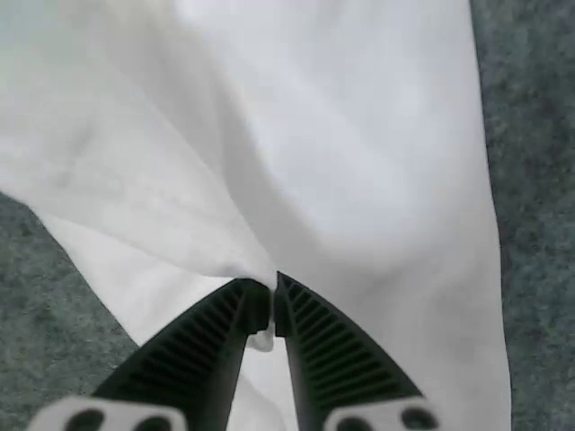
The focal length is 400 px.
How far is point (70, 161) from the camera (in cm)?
12.6
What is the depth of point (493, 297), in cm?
15.0
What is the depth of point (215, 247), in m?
0.136
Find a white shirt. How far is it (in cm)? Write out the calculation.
Position in the image: (360, 162)
Edge pixels: (39, 215), (493, 215)
Apparent span = 493 - 39 = 454 px
Actual span ≈ 15.5 cm
Distance = focal length · actual span / apparent span = 400 · 15.5 / 454 = 13.7 cm
